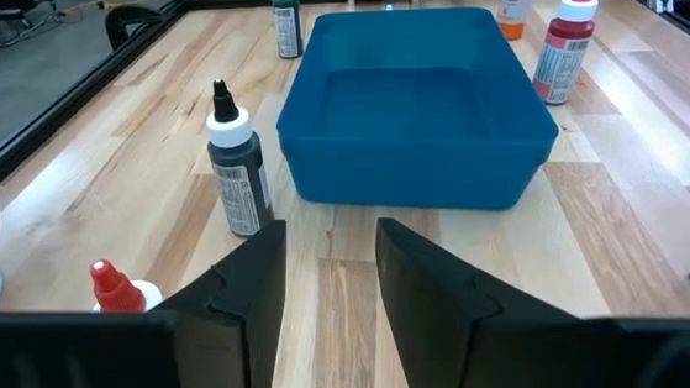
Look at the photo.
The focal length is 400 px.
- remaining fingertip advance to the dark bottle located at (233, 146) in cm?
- about 14.5 centimetres
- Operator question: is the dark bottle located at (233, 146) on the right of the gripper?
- no
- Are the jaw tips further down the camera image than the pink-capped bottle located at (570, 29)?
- yes
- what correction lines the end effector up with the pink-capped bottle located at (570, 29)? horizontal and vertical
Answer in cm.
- right 22.9 centimetres; up 5.2 centimetres
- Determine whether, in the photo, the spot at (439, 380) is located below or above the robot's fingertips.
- below
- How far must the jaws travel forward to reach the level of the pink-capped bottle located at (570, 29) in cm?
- about 27.3 centimetres
